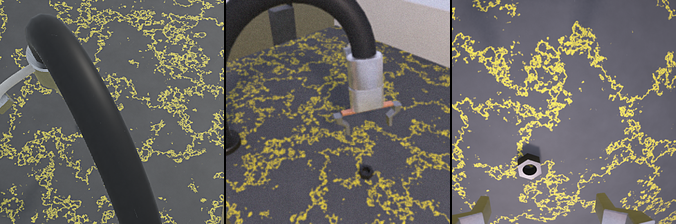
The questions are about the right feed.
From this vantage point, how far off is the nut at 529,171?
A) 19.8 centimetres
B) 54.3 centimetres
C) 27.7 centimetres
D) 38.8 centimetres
C
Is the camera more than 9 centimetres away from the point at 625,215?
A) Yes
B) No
A
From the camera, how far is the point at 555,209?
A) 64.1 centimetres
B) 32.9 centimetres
B
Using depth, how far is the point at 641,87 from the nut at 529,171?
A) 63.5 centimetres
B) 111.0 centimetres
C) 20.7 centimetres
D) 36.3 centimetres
C
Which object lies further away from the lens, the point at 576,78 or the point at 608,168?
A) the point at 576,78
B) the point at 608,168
B
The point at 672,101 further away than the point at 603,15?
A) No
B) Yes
B
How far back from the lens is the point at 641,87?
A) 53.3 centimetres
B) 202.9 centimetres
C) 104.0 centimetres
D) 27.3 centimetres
D
